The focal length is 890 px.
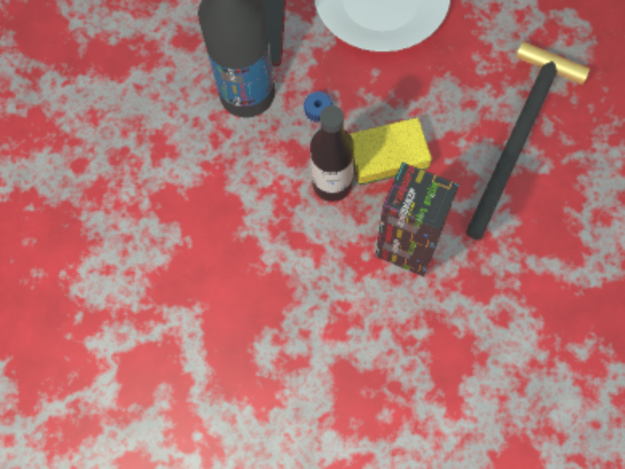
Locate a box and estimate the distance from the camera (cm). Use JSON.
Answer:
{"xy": [413, 217], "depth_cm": 107.7}

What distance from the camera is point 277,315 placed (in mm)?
1264

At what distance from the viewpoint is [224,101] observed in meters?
1.339

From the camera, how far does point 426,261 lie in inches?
47.34

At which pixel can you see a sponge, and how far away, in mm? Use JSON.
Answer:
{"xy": [389, 150], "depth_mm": 1298}

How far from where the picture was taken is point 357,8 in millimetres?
1413

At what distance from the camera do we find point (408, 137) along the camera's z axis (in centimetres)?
130.4

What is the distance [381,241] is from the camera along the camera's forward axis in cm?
120.9

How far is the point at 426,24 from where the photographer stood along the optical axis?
1388 mm

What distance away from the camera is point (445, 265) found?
128.0cm

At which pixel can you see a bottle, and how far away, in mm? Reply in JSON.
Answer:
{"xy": [331, 156], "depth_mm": 1168}

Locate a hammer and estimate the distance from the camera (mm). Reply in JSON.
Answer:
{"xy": [522, 129], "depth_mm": 1316}
